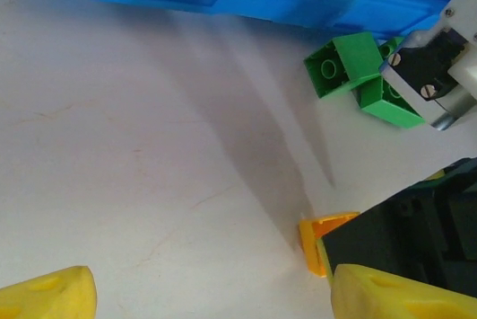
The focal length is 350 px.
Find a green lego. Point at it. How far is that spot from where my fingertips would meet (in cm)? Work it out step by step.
Where the fingertips would meet: at (213, 283), depth ~ 9.4 cm
Green lego: at (347, 62), depth ~ 22.9 cm
Ahead = object depth - fingertip depth = 22.9 - 9.4 = 13.5 cm
Right of the fingertips ~ 9.0 cm
Down from the fingertips ~ -9.3 cm
Distance = sqrt(ahead**2 + right**2 + down**2) = sqrt(13.5**2 + 9.0**2 + (-9.3)**2) = 18.7 cm
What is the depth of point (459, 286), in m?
0.121
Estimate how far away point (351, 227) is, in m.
0.154
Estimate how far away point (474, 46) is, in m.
0.136
